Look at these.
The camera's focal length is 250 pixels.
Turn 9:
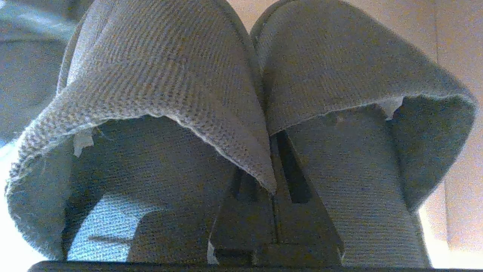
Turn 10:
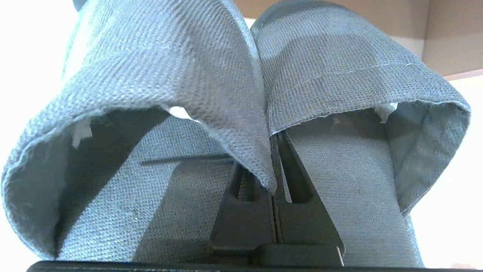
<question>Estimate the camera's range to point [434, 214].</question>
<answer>Approximately 58.7 centimetres</answer>
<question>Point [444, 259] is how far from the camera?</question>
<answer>Approximately 60.3 centimetres</answer>
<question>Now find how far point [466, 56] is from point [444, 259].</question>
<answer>Approximately 51.2 centimetres</answer>
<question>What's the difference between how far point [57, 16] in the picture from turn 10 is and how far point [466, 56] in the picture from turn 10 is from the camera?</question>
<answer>Approximately 7.5 centimetres</answer>
